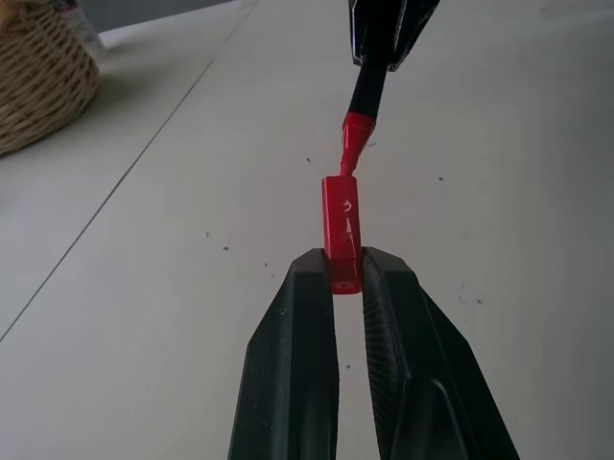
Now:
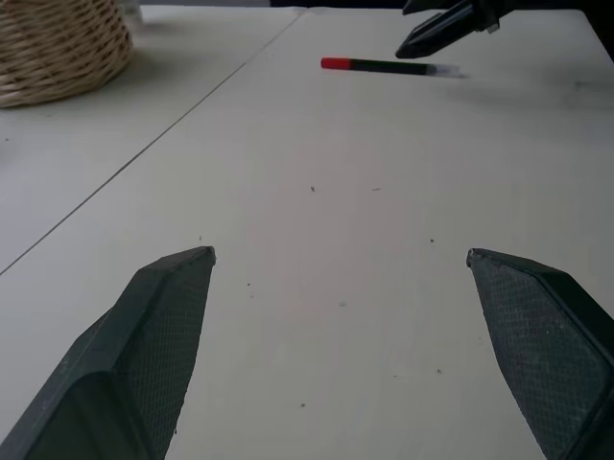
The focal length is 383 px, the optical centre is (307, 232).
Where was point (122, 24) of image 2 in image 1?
[83, 51]
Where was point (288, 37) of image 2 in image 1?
[247, 28]
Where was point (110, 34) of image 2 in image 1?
[73, 63]
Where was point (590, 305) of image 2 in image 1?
on the gripper
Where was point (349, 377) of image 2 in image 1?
hidden
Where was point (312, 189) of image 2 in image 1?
[302, 163]
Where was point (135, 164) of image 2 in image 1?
[126, 181]
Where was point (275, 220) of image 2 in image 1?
[273, 201]
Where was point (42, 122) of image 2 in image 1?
[28, 164]
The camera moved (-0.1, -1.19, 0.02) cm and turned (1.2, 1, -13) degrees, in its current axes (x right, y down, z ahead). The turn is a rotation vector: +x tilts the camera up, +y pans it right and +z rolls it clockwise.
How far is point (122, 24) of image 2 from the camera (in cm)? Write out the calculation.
Same point in image 1: (83, 51)
Lens distortion: small
Without the rotation = (83, 51) rotated by (-1.2, -1, 13) degrees = (122, 13)
Parallax in y = 13 − 24 = -11 px
Pixels from centre = 13 − 232 = -219 px
Depth = (focal length × move down − pixels from centre × move ahead) / parallax = (383 × (-1.19) − (-219) × 0.02) / (-11) = (-455.77 − (-4.38)) / (-11) = -451.39 / (-11) = 41.0 cm
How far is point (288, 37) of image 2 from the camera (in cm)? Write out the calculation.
Same point in image 1: (247, 28)
Lens distortion: small
Without the rotation = (247, 28) rotated by (-1.2, -1, 13) degrees = (287, 29)
Parallax in y = 29 − 37 = -8 px, too small to triangulate
Estimated depth ≈ 49.5 cm
